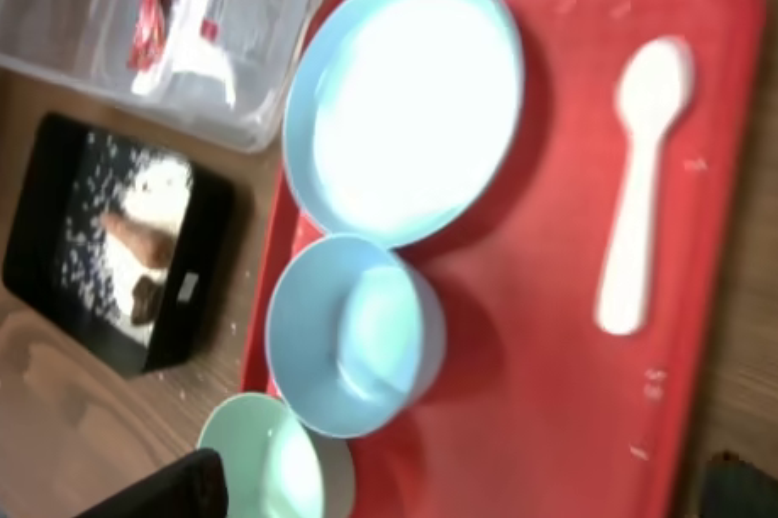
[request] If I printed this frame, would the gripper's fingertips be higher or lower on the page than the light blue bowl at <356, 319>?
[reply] Lower.
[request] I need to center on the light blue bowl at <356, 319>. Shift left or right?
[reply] left
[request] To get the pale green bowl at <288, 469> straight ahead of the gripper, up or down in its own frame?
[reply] down
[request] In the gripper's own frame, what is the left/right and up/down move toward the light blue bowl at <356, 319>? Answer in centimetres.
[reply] left by 7.3, down by 11.0
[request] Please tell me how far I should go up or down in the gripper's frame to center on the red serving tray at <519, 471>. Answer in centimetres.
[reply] down by 15.8
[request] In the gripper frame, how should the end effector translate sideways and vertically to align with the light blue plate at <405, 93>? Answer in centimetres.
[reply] left by 4.0, up by 3.0
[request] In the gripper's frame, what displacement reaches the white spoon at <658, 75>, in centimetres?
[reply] right by 10.2, up by 4.8, forward by 23.5
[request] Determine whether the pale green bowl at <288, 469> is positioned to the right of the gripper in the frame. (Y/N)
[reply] N.
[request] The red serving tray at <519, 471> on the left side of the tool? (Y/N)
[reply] N.
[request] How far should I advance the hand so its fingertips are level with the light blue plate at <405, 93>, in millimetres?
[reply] 312
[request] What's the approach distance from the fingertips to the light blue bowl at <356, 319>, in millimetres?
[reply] 254
